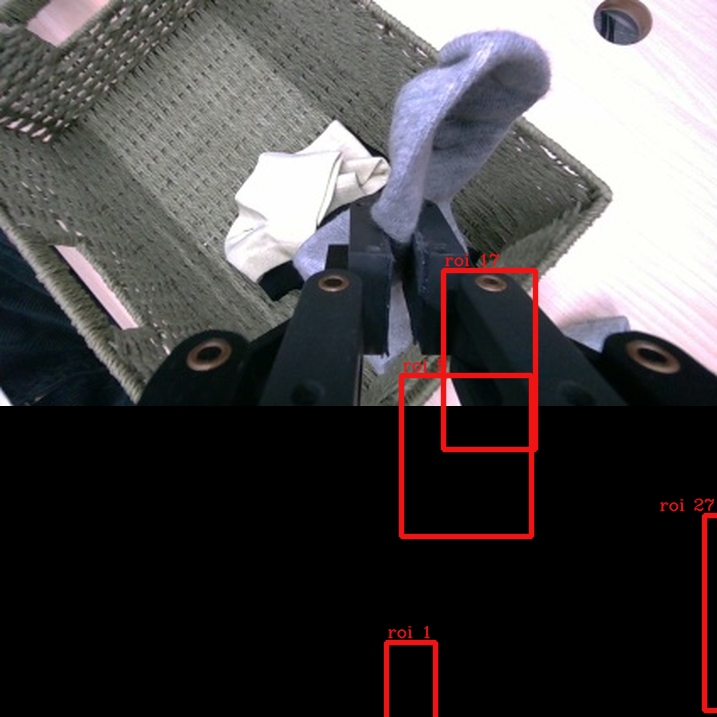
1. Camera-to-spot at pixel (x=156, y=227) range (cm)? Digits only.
33.3
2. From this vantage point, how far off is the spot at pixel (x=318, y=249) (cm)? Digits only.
13.5
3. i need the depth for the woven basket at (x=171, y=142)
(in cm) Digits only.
34.7
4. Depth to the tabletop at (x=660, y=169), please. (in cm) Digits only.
30.7
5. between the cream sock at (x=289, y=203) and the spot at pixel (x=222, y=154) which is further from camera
spot at pixel (x=222, y=154)
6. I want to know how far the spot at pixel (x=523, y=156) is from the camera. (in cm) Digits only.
22.4
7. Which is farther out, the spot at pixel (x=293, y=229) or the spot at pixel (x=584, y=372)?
spot at pixel (x=293, y=229)
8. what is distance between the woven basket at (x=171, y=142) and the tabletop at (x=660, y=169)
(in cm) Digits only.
43.4
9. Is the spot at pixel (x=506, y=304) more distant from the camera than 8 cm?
No
